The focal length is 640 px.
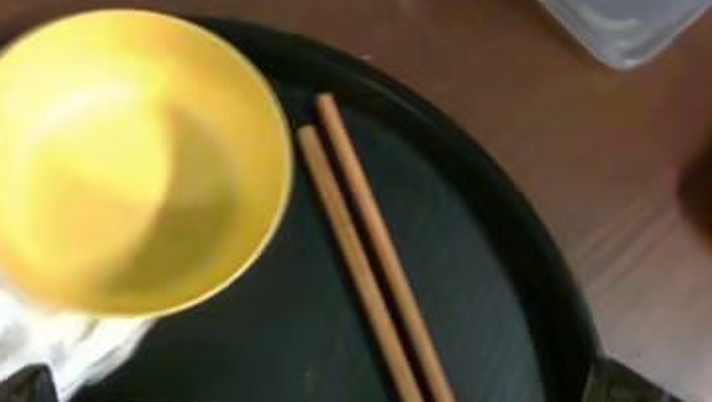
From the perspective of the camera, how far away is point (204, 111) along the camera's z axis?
277 millimetres

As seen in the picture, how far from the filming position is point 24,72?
23.2 cm

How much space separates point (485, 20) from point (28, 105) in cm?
24.9

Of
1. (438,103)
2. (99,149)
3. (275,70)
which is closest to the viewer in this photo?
(99,149)

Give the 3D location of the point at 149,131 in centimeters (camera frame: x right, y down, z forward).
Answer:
(-9.2, -3.1, 27.9)

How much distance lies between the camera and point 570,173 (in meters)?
0.354

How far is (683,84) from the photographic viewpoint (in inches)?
15.77

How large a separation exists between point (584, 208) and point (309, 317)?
0.535 feet

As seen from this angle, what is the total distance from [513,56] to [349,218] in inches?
5.86

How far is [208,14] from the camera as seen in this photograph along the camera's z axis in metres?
0.319

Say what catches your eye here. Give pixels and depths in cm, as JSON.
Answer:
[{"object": "chopsticks", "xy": [378, 309], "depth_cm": 28.7}, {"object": "bowl", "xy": [119, 159], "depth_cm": 27.3}]

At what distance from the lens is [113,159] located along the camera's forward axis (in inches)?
10.72

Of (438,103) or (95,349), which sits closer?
(95,349)

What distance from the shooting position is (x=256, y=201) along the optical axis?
0.261 m

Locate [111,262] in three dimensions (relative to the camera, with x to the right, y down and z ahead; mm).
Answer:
(-100, 25, 260)

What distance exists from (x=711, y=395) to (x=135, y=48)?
324 millimetres

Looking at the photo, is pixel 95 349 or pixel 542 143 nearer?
pixel 95 349

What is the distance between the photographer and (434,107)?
0.313 meters
